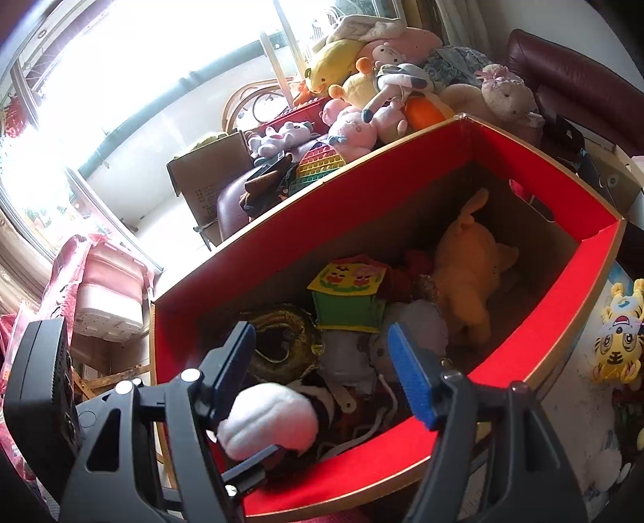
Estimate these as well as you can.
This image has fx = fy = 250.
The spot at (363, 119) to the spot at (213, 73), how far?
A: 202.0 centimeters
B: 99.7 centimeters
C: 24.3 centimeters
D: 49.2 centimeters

A

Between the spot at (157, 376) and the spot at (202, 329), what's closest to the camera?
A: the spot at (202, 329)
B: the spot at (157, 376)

B

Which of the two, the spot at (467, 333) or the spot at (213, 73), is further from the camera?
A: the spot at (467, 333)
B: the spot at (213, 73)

B

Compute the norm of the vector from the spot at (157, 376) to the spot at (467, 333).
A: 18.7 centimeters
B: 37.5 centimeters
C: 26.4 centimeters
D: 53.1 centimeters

B

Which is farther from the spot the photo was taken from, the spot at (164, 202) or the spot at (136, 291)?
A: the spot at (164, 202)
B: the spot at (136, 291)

A

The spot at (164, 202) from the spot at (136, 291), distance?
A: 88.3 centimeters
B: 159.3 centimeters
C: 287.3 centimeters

B

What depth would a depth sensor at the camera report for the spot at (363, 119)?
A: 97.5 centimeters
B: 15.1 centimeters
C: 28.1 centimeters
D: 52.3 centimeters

D

